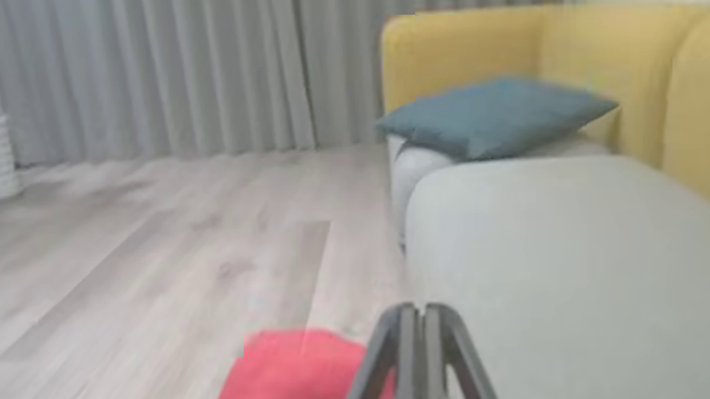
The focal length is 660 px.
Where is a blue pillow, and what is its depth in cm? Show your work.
Pixel: (501, 117)
Endpoints: (410, 141), (592, 94)
Apparent span = √((592 − 410)² + (141 − 94)²) = 188 px
Real span ≈ 49.7 cm
Depth = focal length × real span / apparent span = 660 × 49.7 / 188 = 174.5 cm
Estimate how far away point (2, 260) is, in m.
2.178
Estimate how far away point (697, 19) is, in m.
1.493
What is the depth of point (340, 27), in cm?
352.6
